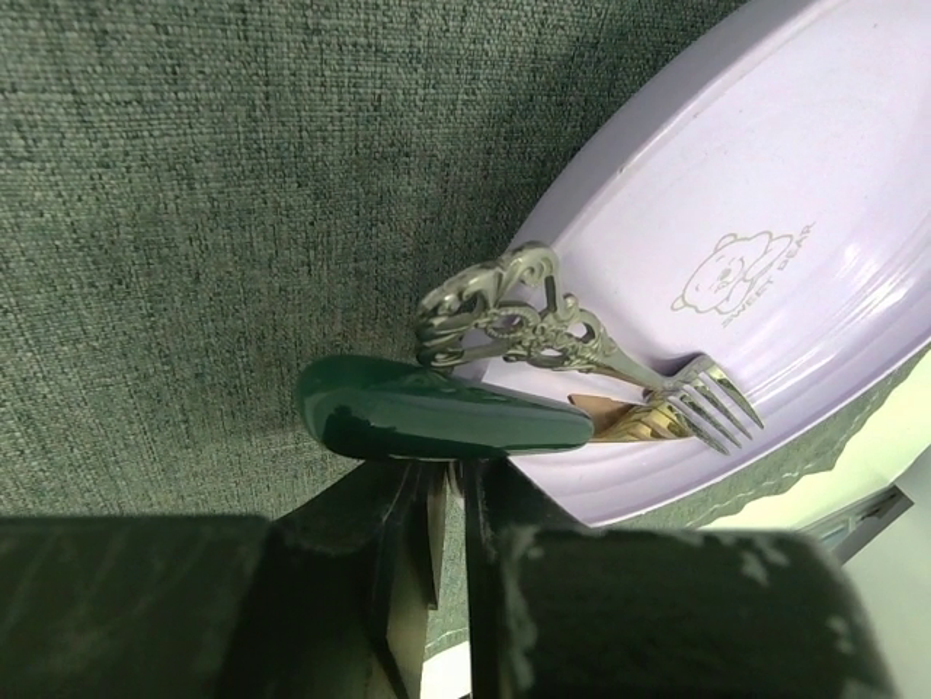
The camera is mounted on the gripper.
[request] If a spotlight sweeping sideways lit the green-handled utensil at x=437, y=415 first and then the ornate silver fork at x=582, y=341, which way was it moving, right or left?
[reply] right
[request] Which horizontal direction in the camera image points from the green-handled utensil at x=437, y=415 toward the ornate silver fork at x=582, y=341: left or right?
[reply] right
